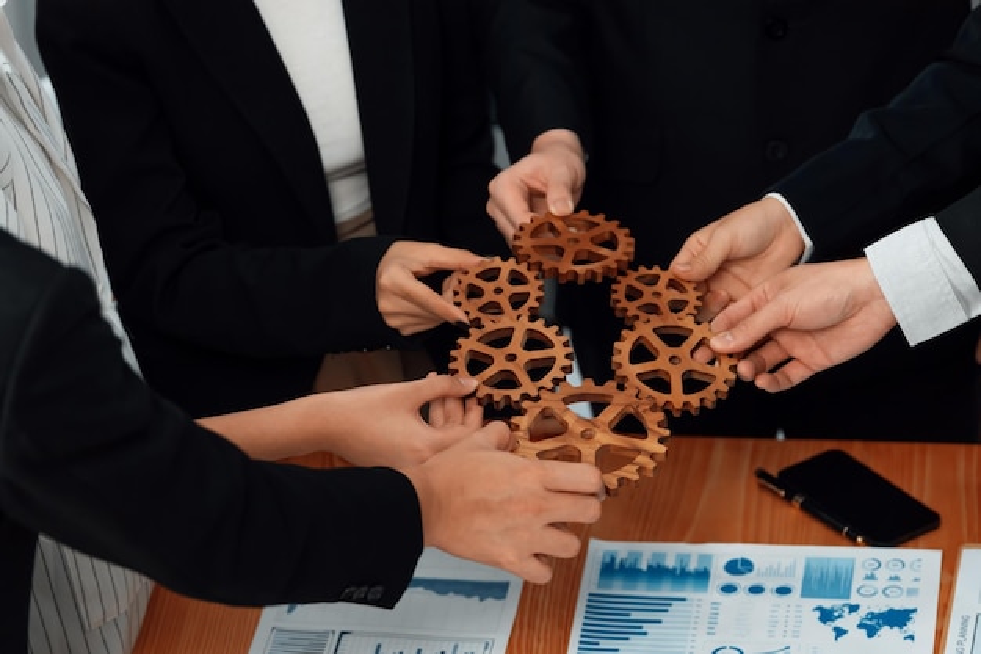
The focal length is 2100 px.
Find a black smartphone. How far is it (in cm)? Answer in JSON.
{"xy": [853, 499], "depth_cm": 154.0}
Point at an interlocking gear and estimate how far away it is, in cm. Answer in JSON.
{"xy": [597, 435], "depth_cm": 141.1}
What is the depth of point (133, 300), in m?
1.75
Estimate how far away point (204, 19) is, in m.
1.66
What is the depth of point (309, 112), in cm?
173.0
